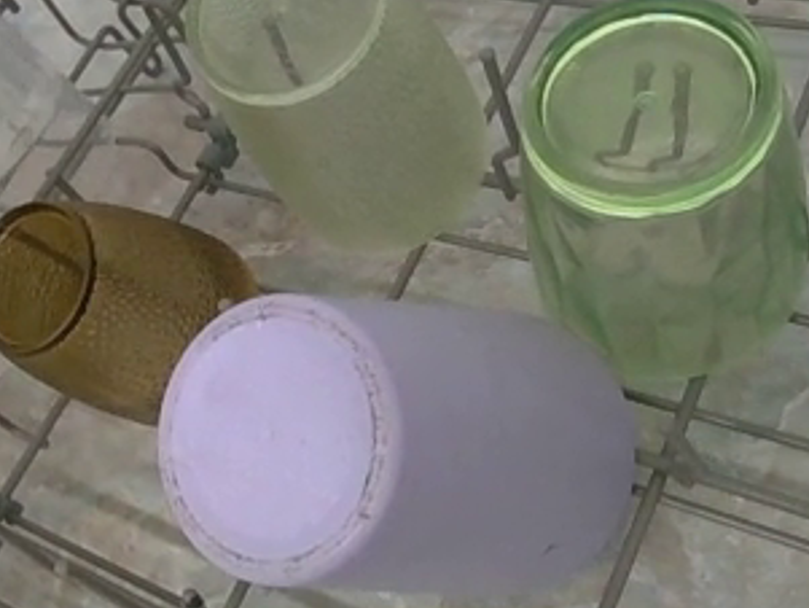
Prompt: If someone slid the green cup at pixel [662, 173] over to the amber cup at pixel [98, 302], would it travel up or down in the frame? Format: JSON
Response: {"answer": "down"}

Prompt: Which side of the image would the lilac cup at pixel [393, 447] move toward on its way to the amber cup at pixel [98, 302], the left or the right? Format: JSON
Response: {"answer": "left"}

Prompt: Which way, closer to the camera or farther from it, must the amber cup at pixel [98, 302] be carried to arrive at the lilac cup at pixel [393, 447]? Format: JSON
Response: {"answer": "closer"}

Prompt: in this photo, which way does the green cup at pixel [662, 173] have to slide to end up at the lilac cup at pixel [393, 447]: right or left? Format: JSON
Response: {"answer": "left"}

